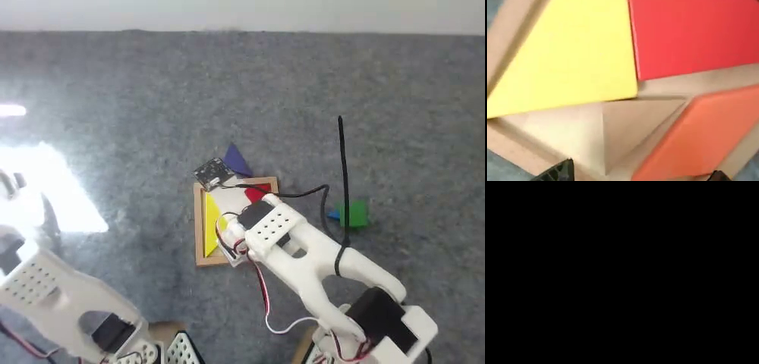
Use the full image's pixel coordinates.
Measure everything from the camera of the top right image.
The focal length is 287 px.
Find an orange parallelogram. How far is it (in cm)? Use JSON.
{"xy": [705, 131], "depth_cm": 12.2}
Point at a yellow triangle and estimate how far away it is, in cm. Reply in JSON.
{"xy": [578, 54], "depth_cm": 11.5}
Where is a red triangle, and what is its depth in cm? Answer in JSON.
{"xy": [698, 23], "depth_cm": 10.9}
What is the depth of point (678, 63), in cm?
11.4
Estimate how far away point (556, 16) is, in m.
0.111
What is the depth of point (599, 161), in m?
0.134
